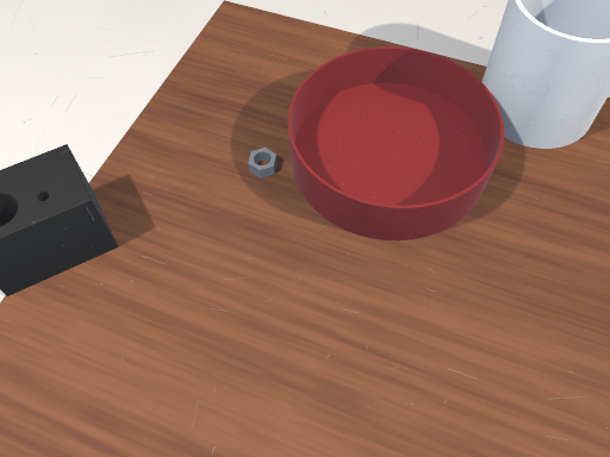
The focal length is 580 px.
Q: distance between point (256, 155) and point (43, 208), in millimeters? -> 129mm
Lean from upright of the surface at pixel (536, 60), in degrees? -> 0°
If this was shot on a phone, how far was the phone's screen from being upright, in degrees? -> 58°
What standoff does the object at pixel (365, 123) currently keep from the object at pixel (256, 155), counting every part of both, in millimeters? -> 9mm
